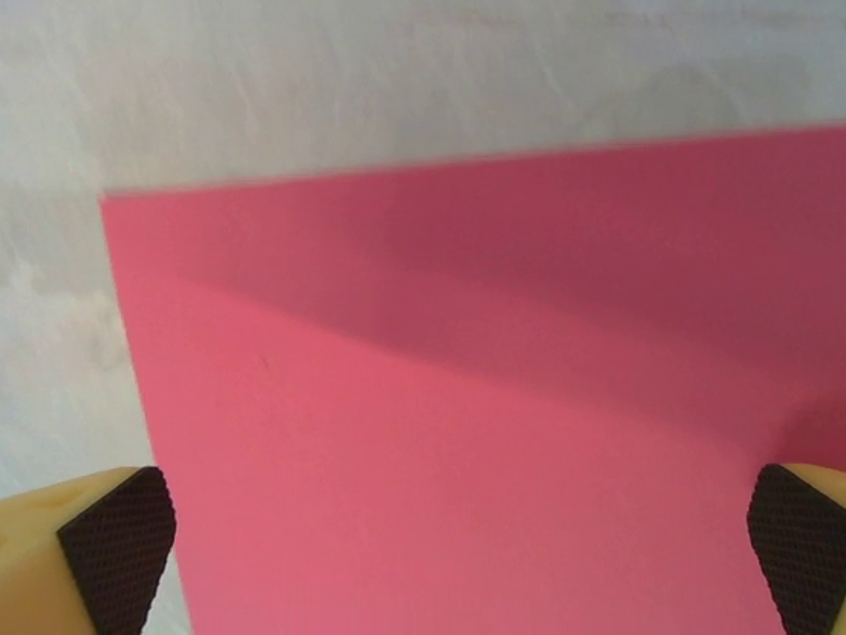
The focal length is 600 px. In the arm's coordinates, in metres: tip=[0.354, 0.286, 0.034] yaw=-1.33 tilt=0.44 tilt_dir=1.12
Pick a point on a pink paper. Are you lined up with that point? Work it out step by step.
Pink paper: pixel (476, 397)
Where the gripper would land: (498, 436)
Gap right in the picture: about -0.004 m
Gap up in the picture: about 0.007 m
Picture right, in the arm's axes = (cos(yaw), sin(yaw)) = (cos(-1.33), sin(-1.33)) = (0.238, -0.971)
Picture up, in the arm's axes = (-sin(yaw), cos(yaw)) = (0.971, 0.238)
Move = gap right * picture right + gap up * picture up = -0.004 * (0.238, -0.971) + 0.007 * (0.971, 0.238) = (0.006, 0.006) m
Target = tip + move = (0.354, 0.286) + (0.006, 0.006) = (0.360, 0.292) m
Length of the move = sqrt(0.006^2 + 0.006^2) = 0.008 m
Lined up (within 0.02 m)? 0.008 < 0.02, so yes
